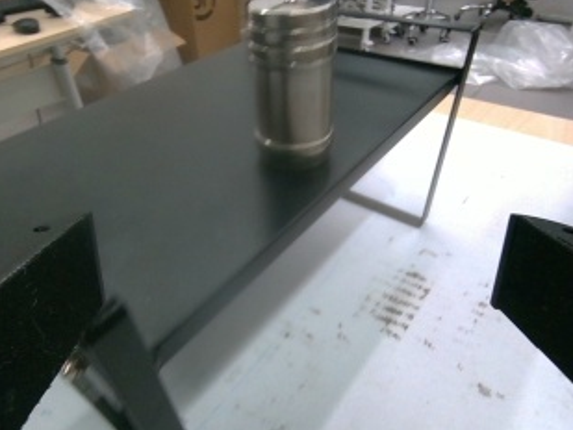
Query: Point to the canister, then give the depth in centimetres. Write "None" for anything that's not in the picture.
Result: (292, 76), 18.2 centimeters
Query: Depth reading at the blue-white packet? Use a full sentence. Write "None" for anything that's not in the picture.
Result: None
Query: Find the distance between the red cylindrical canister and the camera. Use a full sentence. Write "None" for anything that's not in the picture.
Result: None
